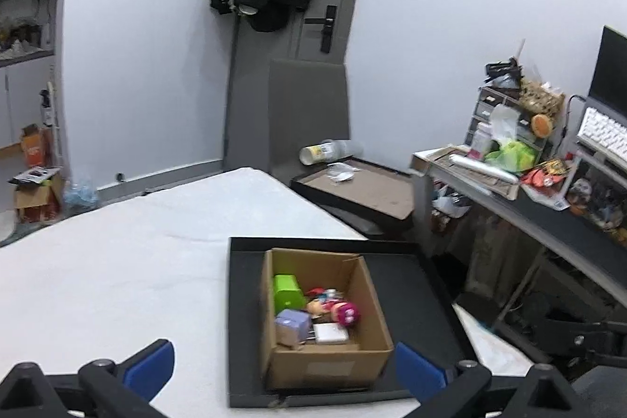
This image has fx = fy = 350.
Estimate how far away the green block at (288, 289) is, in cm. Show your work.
Actual size: about 5.4 cm
Edges: (288, 274), (290, 308)
Size in the image = sqrt((290 - 288)^2 + (308 - 274)^2) = 34 px
Depth = focal length * actual size / size in the image = 350 * 5.4 / 34 = 55.6 cm
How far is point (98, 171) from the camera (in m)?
1.52
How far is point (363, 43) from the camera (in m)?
1.08
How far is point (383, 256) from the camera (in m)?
0.72
